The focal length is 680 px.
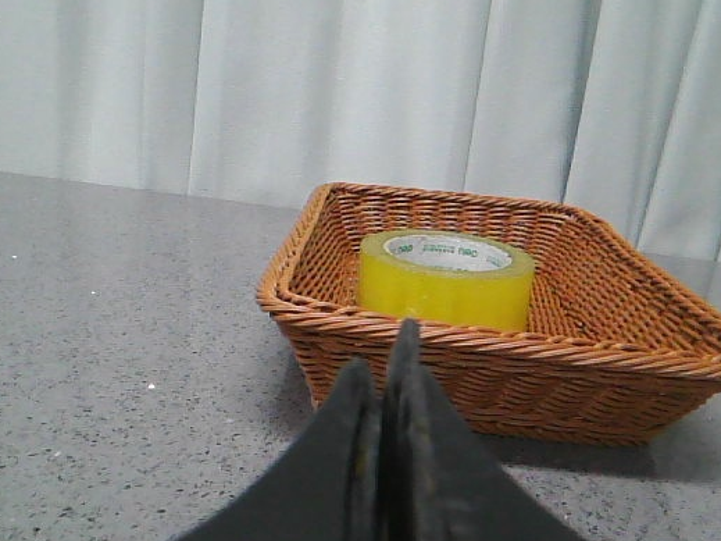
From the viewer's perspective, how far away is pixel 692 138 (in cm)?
74.5

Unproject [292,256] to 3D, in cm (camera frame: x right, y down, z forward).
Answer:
(-3.8, -0.8, 38.7)

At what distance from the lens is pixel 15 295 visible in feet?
1.52

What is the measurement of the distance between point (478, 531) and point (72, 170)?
2.722 feet

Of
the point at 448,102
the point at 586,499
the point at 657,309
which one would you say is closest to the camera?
the point at 586,499

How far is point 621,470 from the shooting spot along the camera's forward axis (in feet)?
1.07

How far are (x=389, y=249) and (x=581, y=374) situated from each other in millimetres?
174

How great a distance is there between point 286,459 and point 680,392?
27.0 cm

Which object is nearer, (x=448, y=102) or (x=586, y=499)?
(x=586, y=499)

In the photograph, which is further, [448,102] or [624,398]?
[448,102]

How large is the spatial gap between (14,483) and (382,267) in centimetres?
20.9

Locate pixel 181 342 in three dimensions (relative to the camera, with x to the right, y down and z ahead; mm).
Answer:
(-107, 43, 416)

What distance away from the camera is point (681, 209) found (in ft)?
2.54

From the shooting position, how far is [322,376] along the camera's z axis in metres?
0.32

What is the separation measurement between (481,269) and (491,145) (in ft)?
1.10

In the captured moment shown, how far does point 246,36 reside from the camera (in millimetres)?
744

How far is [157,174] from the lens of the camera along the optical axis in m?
0.80

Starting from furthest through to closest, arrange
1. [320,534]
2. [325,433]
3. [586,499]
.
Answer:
[586,499] > [325,433] > [320,534]

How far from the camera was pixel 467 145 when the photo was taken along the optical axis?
75.9 centimetres

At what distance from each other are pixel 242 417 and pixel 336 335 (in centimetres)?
7.6

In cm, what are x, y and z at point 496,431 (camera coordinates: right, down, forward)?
(6.8, 8.0, 33.9)

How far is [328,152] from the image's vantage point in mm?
783

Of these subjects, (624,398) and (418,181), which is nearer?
(624,398)
